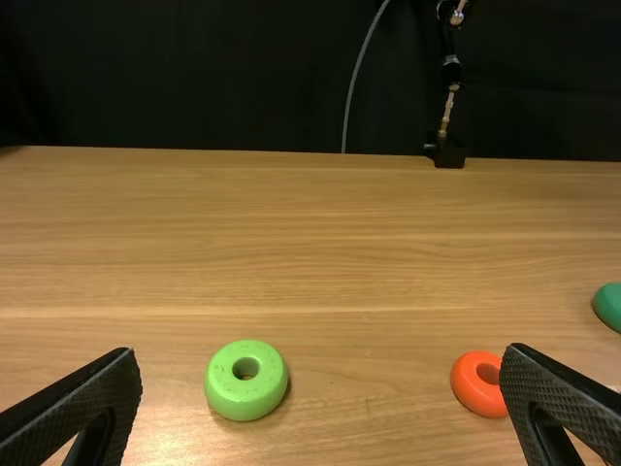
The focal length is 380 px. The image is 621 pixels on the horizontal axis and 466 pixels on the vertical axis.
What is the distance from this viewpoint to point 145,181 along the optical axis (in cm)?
48.7

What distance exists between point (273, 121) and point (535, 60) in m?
0.470

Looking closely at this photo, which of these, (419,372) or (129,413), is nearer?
(129,413)

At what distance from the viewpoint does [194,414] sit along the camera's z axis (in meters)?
0.230

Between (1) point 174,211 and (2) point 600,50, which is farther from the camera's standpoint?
(2) point 600,50

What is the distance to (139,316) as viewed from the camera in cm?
29.3

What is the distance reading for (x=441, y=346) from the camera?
0.288 m

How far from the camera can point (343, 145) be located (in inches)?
27.91

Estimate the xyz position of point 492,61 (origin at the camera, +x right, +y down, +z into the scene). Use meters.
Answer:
(0.310, -0.295, 0.653)

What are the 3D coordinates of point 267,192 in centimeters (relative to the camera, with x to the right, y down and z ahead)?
(-5.9, -4.9, 48.0)

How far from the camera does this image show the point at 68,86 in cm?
61.8

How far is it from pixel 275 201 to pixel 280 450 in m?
0.298

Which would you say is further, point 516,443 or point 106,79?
point 106,79

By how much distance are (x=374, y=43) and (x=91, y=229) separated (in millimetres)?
504

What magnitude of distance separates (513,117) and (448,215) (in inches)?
14.79

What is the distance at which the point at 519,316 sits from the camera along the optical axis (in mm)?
319

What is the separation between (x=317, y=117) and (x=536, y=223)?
0.396 meters

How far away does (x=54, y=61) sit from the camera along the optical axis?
596 millimetres

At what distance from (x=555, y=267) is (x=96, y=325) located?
0.423 m

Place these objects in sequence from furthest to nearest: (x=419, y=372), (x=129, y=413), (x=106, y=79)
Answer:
(x=106, y=79) > (x=419, y=372) > (x=129, y=413)

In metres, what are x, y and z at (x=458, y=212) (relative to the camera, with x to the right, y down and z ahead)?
(0.179, -0.024, 0.470)

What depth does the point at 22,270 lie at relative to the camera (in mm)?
330

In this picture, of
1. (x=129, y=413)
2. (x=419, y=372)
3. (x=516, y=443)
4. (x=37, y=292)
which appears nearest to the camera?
(x=129, y=413)
